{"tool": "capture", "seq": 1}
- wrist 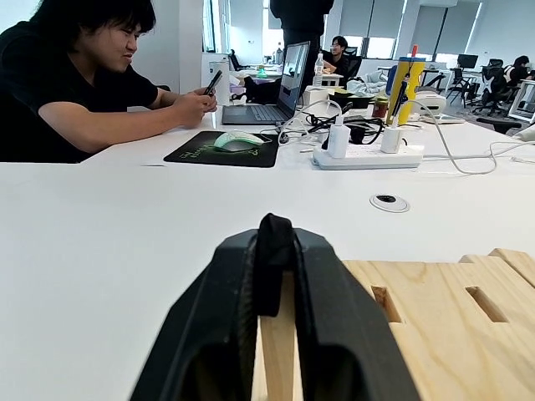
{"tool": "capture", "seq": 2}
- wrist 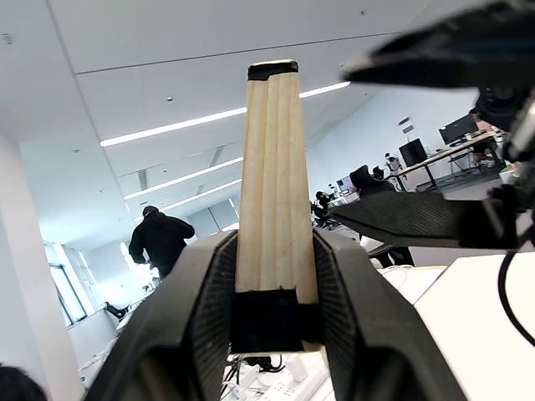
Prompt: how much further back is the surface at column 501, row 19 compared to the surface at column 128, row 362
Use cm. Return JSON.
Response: {"result_cm": 4.6}

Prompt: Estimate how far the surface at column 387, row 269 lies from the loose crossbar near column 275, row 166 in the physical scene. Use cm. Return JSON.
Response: {"result_cm": 89.3}

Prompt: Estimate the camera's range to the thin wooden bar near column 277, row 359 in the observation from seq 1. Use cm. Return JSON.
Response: {"result_cm": 9.3}

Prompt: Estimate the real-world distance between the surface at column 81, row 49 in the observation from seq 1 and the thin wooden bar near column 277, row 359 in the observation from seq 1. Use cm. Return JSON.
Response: {"result_cm": 99.8}

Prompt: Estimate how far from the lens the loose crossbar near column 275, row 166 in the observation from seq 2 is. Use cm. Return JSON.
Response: {"result_cm": 10.9}

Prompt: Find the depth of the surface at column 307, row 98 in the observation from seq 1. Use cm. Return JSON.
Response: {"result_cm": 123.8}

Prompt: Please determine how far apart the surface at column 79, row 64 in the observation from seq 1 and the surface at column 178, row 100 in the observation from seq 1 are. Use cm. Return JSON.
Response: {"result_cm": 31.3}

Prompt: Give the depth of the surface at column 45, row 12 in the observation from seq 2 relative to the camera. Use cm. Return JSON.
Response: {"result_cm": 150.7}

